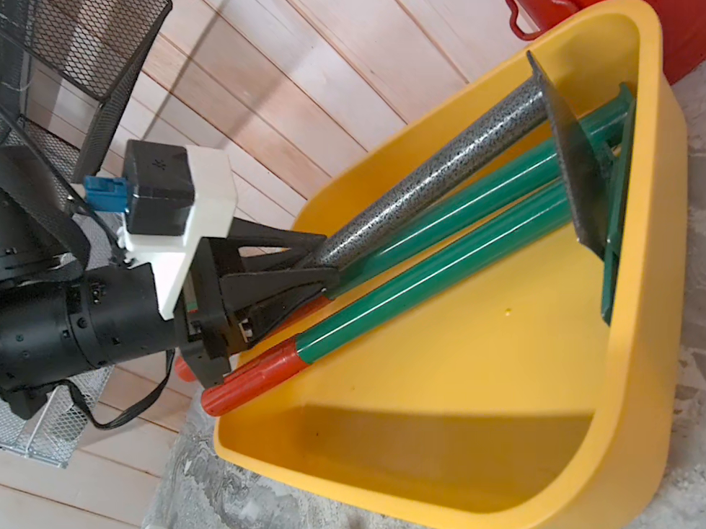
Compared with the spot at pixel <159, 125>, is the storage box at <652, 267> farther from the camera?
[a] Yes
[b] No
[b]
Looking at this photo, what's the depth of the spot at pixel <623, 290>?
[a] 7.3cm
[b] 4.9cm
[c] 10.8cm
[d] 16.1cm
[d]
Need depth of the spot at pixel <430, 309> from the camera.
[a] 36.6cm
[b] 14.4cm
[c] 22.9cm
[a]
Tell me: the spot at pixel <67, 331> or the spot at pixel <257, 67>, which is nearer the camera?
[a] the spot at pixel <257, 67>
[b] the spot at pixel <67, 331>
[b]
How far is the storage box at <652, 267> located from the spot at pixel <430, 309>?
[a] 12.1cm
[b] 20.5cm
[b]
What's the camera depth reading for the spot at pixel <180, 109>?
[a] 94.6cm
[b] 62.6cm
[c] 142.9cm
[b]
